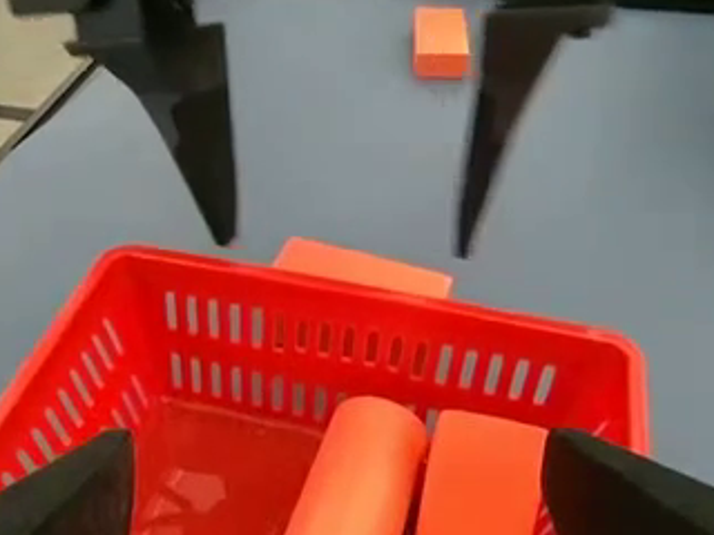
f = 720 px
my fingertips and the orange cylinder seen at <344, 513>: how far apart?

Approximately 7.3 centimetres.

